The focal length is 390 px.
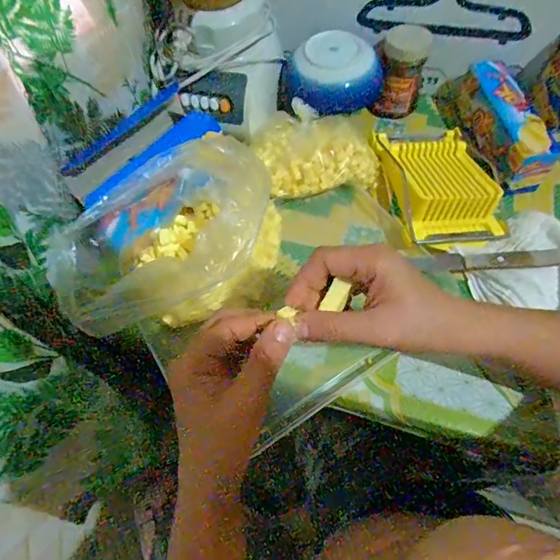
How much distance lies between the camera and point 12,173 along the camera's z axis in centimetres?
32.8

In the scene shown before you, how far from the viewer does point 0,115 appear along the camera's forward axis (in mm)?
295

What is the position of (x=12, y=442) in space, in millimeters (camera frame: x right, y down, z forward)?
(-245, 149, 362)

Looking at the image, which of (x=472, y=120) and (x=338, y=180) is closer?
(x=338, y=180)

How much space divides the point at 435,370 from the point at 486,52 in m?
0.427

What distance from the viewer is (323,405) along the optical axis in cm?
38.2

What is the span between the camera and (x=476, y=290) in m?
0.419

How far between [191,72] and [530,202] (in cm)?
44.8

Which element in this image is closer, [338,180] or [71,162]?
[71,162]

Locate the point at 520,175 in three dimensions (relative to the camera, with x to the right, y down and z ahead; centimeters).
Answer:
(28.4, -12.4, 45.4)

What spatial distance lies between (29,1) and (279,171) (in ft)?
0.867

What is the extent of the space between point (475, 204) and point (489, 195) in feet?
0.055

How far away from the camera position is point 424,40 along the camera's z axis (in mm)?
508

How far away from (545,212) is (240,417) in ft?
1.395

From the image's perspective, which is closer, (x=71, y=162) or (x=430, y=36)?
(x=71, y=162)

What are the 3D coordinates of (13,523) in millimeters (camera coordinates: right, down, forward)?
(-308, 282, 457)

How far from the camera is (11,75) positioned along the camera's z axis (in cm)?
29.0

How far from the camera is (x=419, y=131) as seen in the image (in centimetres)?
56.2

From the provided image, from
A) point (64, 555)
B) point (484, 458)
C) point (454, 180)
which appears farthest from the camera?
point (64, 555)

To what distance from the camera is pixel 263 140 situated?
49.2cm

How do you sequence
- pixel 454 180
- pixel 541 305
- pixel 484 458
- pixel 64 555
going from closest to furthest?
pixel 484 458
pixel 541 305
pixel 454 180
pixel 64 555

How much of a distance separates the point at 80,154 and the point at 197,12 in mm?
215

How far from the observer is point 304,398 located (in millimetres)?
385
